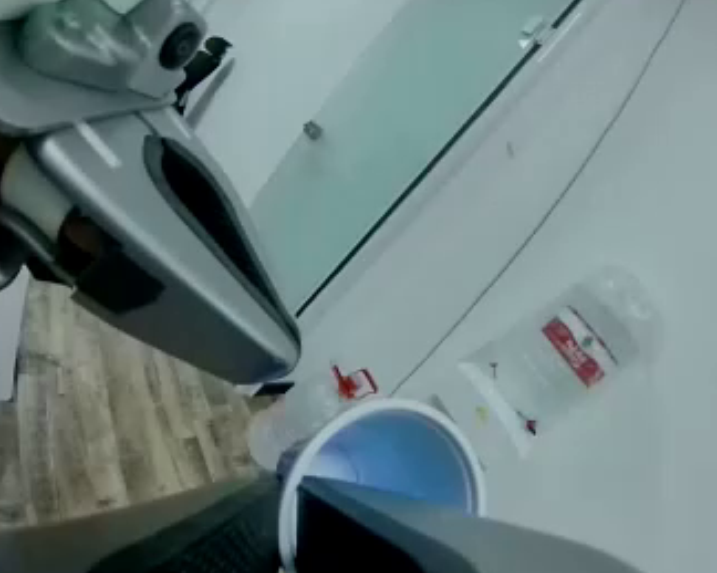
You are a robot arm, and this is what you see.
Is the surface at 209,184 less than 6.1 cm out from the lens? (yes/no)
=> no
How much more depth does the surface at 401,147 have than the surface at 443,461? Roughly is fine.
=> 99 cm
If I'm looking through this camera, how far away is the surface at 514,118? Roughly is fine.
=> 100 cm
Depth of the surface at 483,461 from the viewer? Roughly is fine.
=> 78 cm
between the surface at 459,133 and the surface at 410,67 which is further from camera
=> the surface at 410,67
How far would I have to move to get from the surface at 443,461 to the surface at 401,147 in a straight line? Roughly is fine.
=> 114 cm
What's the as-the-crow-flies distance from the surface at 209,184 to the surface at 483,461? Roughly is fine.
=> 91 cm
